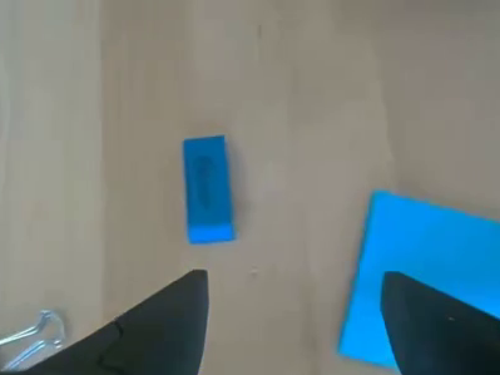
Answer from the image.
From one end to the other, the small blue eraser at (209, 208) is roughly 50 millimeters.
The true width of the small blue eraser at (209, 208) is 20 millimeters.
